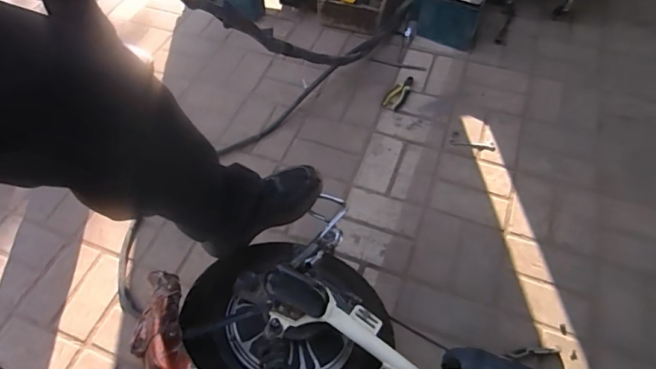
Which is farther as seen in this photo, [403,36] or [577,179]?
[403,36]

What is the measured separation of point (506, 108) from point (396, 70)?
0.341 meters

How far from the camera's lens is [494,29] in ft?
4.913

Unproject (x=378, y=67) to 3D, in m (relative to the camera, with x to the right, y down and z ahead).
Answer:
(0.157, -0.364, 1.333)

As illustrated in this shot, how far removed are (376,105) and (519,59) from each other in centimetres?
50.3

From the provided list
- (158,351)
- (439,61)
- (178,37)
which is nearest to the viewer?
(158,351)

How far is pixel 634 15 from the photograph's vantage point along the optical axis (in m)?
1.469

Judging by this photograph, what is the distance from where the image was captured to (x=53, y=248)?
39.39 inches

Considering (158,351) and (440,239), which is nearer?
(158,351)

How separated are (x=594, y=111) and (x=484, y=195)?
1.445ft

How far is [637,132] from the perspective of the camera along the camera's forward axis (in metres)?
1.175

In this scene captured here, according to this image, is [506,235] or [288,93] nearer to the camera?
[506,235]

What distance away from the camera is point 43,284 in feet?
3.135

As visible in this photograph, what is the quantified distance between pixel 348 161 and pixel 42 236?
79.1 cm

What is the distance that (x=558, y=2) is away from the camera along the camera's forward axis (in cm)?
143.9

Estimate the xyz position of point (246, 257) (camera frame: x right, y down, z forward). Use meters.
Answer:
(-0.153, 0.135, 0.789)

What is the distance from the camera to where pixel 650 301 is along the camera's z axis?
36.67 inches

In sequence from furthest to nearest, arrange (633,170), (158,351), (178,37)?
(178,37) > (633,170) > (158,351)

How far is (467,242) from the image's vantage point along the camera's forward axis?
3.340 ft

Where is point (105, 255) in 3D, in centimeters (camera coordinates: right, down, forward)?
(-52.9, 16.8, 99.3)

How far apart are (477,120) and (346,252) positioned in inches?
21.73

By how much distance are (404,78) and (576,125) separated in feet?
1.602

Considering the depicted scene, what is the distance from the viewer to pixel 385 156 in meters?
1.155
